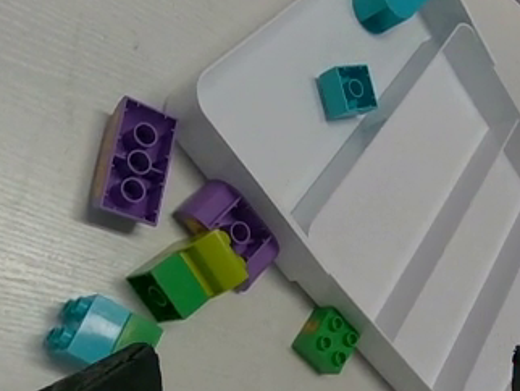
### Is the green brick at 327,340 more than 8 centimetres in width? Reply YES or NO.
NO

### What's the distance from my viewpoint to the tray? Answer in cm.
About 49.7 centimetres from the camera.

